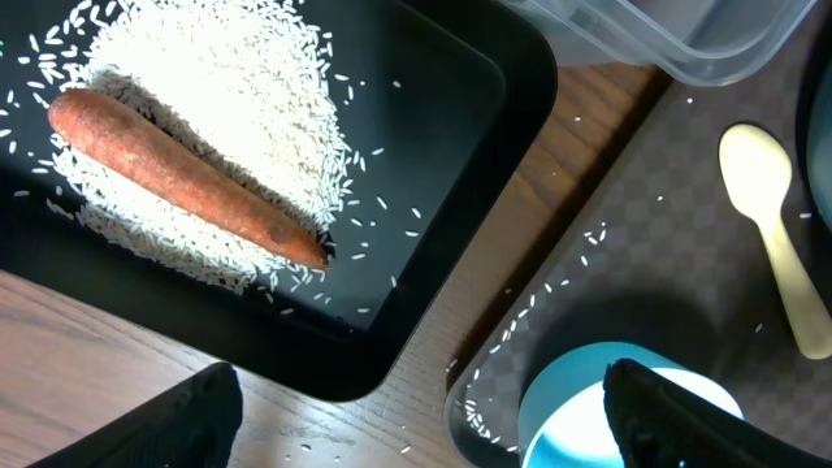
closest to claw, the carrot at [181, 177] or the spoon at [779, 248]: the carrot
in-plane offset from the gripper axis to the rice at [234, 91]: 84 mm to the left / 46 mm up
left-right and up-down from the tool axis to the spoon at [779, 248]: 205 mm to the right / 39 mm down
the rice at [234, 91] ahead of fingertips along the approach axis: 130 mm
